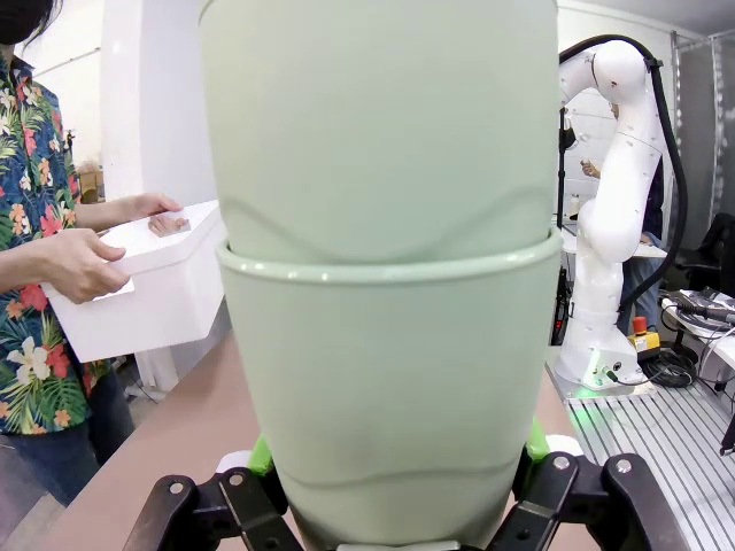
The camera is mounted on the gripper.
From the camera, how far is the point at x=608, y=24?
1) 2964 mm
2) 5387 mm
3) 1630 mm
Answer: 1
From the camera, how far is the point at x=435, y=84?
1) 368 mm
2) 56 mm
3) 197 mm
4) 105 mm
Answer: 2
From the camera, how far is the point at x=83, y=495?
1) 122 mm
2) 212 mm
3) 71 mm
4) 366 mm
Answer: 4
